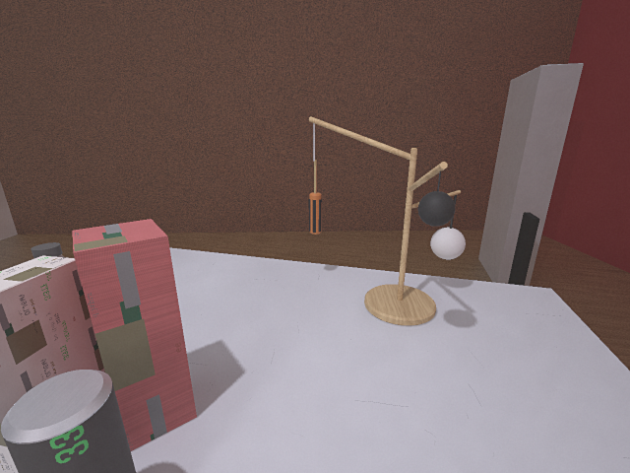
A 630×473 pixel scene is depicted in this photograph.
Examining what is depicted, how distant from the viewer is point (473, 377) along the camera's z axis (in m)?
0.379

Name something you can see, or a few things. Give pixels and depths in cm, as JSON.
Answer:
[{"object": "screwdriver", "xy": [315, 207], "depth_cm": 56.4}, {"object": "box", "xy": [137, 324], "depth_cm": 26.6}, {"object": "ball", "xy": [448, 243], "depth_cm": 52.2}]

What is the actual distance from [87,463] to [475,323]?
0.492 m

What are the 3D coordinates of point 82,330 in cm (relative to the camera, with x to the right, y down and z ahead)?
(-21.7, 8.8, 28.9)

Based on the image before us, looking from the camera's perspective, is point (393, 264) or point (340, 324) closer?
point (340, 324)

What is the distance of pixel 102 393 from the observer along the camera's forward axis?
191 mm

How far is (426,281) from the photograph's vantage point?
24.59 inches

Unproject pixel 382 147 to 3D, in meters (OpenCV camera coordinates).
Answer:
(0.103, -0.136, 0.472)

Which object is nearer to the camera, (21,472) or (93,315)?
(21,472)

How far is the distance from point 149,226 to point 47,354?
132 mm

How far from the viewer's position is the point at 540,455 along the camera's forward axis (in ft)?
0.945

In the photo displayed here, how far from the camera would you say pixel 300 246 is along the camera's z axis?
116.53 inches

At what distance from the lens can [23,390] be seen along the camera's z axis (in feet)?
0.794

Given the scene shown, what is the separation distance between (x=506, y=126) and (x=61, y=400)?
2.713 m

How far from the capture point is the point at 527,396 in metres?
0.352

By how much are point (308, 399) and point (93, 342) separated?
0.750ft

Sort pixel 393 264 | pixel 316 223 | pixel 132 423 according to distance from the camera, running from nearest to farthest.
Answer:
pixel 132 423, pixel 316 223, pixel 393 264

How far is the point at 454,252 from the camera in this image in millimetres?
525
